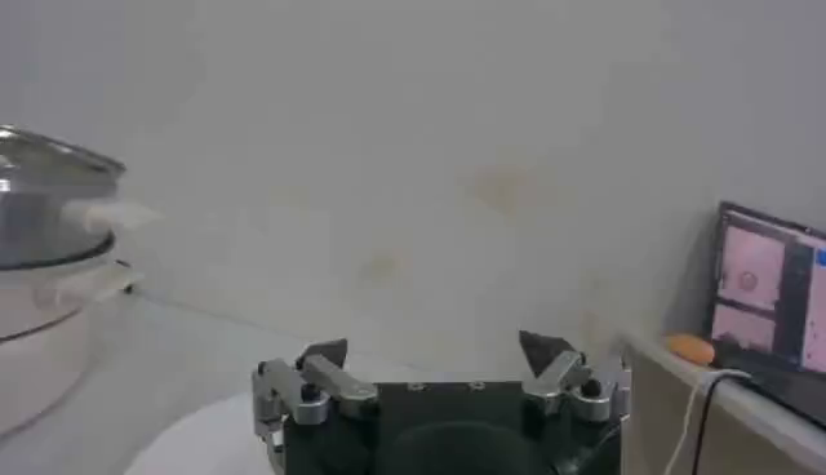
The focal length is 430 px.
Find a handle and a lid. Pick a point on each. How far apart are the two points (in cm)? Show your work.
Handle: at (81, 289), depth ≈ 33.6 cm
Lid: at (67, 178), depth ≈ 32.1 cm
Gap in the image plane ≈ 8.6 cm
Depth gap = 33.6 - 32.1 = 1.5 cm
Distance = √(gap in the image plane² + depth gap²) = √(8.6² + 1.5²) = 8.7 cm
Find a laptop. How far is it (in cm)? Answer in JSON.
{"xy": [767, 302], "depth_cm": 62.6}
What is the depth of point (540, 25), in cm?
60.6
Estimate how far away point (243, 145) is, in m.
0.62
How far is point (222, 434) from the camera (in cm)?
40.3
